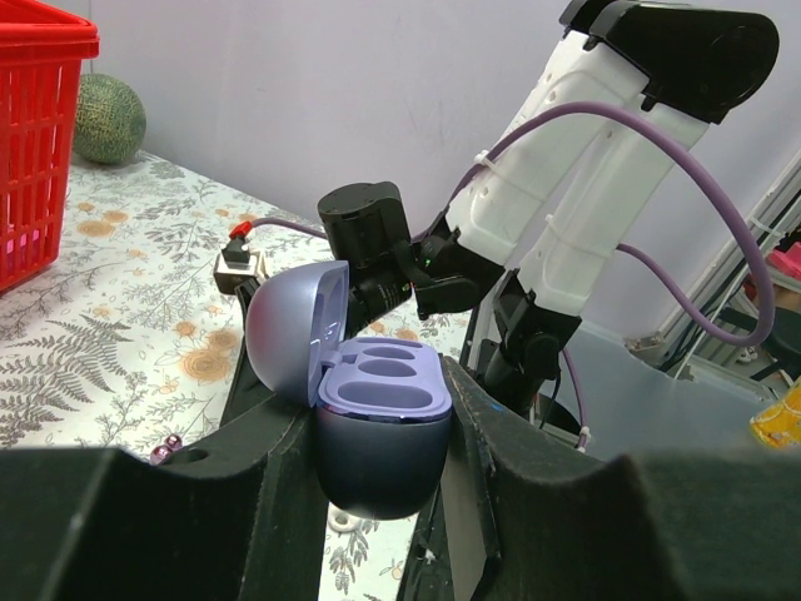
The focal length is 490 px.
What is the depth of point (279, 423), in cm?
9.1
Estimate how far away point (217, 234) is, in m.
0.668
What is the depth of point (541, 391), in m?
0.603
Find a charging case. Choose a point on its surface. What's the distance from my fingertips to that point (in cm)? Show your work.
Where the fingertips would meet: at (386, 364), depth ≈ 14.9 cm
Charging case: at (377, 395), depth ≈ 10.0 cm
Ahead = object depth − fingertip depth = 10.0 − 14.9 = -4.9 cm
Right of the fingertips ≈ -0.1 cm
Down from the fingertips ≈ 0.0 cm
Total distance = √(ahead² + right² + down²) = √((-4.9)² + (-0.1)² + 0.0²) = 4.9 cm
